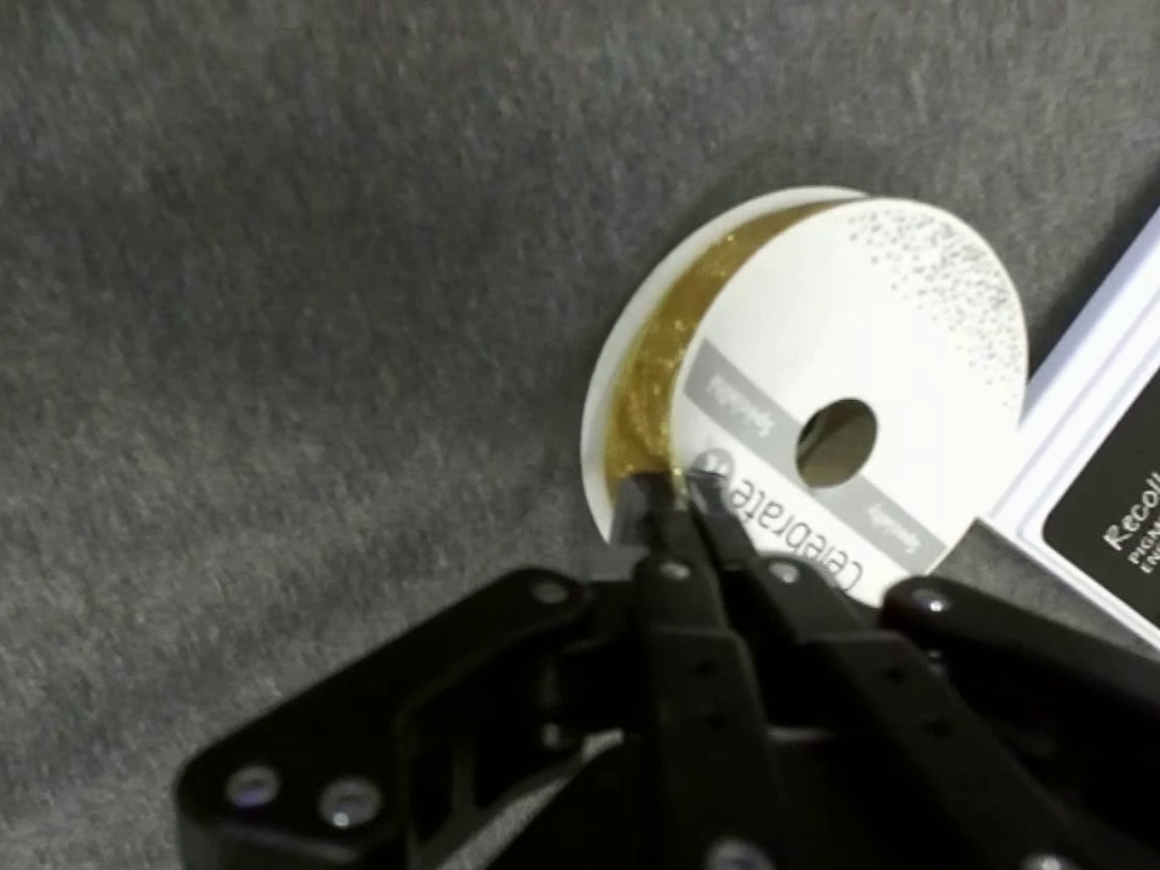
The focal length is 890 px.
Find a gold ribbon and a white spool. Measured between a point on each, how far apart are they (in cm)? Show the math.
Gold ribbon: pixel (654, 370), depth ≈ 17.1 cm
White spool: pixel (816, 361), depth ≈ 17.4 cm
Difference across the image ≈ 3.2 cm
Depth difference = 17.4 − 17.1 = 0.3 cm
Straight-line distance = √(difference across the image² + depth difference²) = √(3.2² + 0.3²) = 3.2 cm
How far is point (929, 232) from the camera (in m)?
0.173
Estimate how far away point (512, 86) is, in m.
0.164
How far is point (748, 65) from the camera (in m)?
0.177
